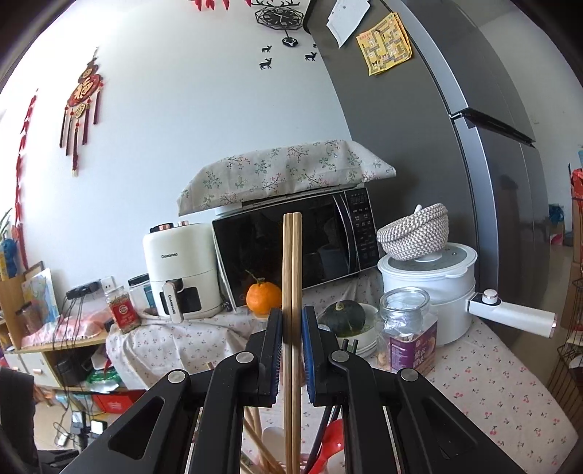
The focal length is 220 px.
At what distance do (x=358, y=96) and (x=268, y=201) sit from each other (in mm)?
623

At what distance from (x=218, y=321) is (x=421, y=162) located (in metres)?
0.77

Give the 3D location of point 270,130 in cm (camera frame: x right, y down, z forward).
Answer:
(-9.6, -53.5, 84.3)

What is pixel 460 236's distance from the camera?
0.50 metres

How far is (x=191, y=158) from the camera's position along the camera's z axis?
0.80 metres

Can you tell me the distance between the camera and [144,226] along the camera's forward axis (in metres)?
0.79

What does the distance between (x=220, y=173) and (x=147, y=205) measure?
20.19 inches

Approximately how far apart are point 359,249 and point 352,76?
0.73 m

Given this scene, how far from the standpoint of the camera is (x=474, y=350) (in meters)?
0.32

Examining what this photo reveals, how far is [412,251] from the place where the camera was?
1.323ft

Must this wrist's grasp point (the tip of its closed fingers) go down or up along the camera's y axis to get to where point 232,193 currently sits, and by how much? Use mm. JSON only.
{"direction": "up", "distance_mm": 186}

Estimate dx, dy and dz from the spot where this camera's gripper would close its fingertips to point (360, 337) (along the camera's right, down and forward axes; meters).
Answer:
(0.132, 0.122, 0.278)

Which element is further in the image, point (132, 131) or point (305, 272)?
point (132, 131)

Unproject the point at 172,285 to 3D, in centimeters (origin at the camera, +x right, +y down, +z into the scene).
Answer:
(-32.1, 7.8, 53.6)

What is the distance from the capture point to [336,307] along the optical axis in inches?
18.72

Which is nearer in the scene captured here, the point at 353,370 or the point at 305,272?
the point at 353,370

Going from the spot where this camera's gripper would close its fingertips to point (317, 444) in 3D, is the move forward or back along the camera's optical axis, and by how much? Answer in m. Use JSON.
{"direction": "forward", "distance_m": 0.022}

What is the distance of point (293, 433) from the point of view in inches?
4.16

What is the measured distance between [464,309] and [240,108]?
41.28 inches

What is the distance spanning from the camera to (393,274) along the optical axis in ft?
1.33

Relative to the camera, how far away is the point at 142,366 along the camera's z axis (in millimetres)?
525

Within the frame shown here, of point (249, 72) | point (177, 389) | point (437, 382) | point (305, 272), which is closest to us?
point (177, 389)

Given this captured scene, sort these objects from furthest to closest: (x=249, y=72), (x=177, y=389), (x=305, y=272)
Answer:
(x=249, y=72), (x=305, y=272), (x=177, y=389)

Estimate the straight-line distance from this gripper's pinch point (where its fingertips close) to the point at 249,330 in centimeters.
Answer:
53.3

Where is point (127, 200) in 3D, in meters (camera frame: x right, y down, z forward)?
(-0.718, -0.242, 0.757)

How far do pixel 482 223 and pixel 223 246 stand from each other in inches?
26.41

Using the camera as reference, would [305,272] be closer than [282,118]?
Yes
